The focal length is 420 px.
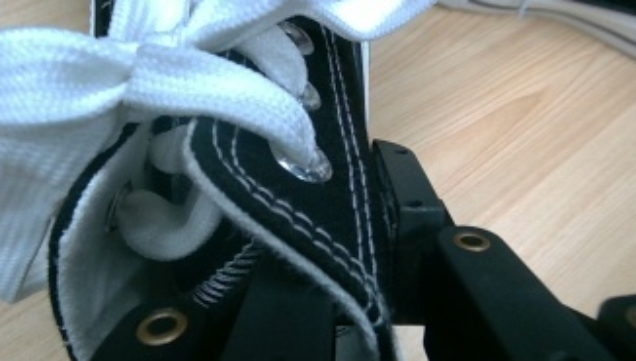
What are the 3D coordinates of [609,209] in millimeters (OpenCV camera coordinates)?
(164, 17, 232)

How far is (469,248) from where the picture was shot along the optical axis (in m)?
0.074

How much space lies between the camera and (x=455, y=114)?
0.745 ft

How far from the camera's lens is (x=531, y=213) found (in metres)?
0.222

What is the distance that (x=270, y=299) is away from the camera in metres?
0.064

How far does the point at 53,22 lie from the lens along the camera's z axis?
197 mm

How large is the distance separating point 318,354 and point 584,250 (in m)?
0.222

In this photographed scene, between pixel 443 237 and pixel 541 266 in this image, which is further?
pixel 541 266

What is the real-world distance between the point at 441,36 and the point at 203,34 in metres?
0.184

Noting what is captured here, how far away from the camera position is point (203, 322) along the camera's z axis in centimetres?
6.1

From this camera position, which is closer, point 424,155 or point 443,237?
point 443,237

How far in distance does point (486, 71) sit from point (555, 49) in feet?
0.171

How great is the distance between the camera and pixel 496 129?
230 millimetres

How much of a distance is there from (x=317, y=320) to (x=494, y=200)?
0.185m

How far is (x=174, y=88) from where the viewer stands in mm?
77

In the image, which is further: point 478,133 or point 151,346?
point 478,133

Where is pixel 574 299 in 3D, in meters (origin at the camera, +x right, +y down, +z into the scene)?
(0.134, 0.062, 0.215)
